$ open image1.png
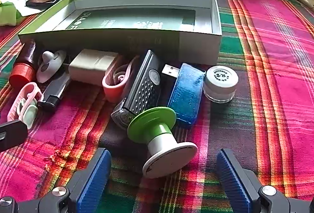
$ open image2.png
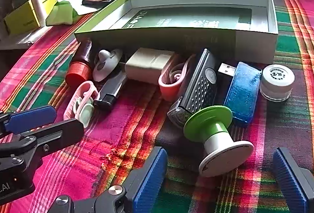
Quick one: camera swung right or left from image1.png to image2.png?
Left
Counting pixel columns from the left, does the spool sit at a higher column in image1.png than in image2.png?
No
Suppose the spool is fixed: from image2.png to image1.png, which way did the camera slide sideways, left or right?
Right
